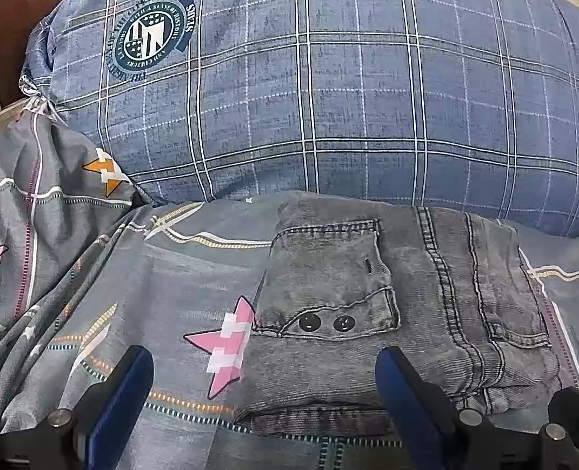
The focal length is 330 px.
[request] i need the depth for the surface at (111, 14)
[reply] 405 mm
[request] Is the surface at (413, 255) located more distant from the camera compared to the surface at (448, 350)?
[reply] yep
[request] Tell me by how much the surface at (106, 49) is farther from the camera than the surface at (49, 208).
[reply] 78 mm
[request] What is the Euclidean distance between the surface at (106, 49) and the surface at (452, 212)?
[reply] 545 mm
